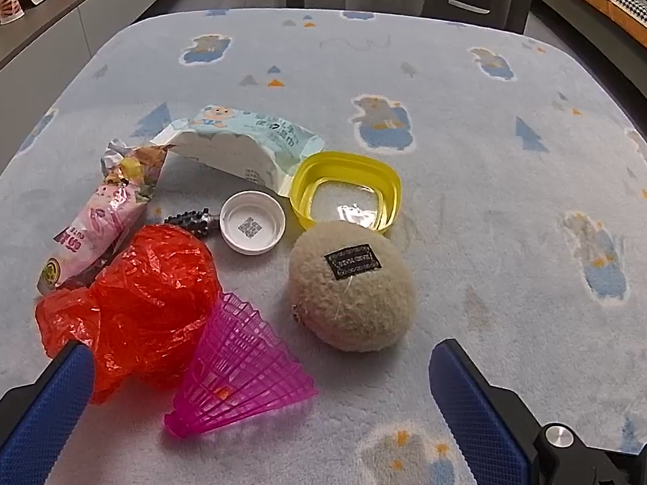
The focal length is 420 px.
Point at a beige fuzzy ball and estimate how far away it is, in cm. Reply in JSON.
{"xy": [352, 285], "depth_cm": 19.2}
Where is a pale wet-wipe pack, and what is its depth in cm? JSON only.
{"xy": [258, 148], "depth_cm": 27.4}
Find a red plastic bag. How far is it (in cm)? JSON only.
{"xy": [144, 310], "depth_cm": 18.0}
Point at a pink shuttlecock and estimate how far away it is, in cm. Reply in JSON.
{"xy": [243, 371], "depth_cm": 17.5}
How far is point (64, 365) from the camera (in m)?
0.094
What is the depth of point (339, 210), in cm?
28.0
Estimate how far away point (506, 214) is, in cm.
27.1
